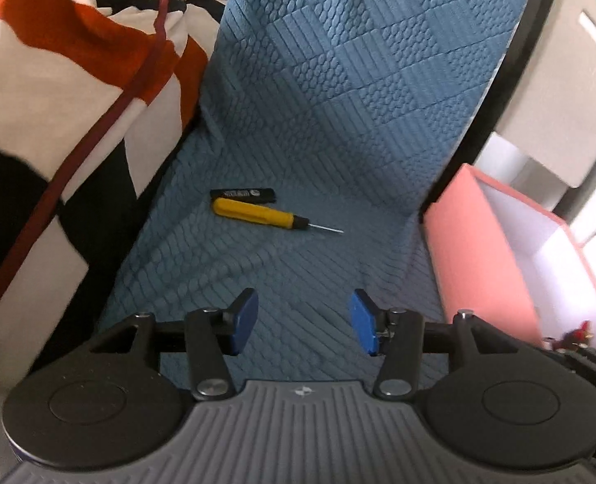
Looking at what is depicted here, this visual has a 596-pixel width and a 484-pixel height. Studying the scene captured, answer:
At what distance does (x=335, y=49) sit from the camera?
326 mm

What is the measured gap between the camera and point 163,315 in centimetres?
26.0

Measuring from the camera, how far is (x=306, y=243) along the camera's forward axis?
374mm

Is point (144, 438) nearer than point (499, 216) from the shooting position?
Yes

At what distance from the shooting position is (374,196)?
46.3cm

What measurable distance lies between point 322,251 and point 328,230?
0.128ft

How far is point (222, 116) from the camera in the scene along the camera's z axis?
15.22 inches

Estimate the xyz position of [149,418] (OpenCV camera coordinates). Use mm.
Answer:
(-30, 35, 49)

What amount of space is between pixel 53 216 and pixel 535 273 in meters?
0.73

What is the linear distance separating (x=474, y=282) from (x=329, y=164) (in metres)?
0.26

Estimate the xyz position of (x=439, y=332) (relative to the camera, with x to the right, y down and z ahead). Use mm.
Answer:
(45, 29, 89)

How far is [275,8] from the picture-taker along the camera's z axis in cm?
29.8

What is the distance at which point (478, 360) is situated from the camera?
6.4 cm

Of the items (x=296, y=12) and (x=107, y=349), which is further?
(x=296, y=12)

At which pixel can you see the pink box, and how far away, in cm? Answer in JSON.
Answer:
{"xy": [482, 262], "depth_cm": 32.7}

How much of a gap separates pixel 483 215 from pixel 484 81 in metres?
0.19

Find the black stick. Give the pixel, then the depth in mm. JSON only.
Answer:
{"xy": [243, 194], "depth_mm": 389}

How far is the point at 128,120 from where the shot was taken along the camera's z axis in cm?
22.0

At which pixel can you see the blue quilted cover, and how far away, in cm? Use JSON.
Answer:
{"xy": [305, 130], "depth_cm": 40.3}

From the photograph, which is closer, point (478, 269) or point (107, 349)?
point (107, 349)
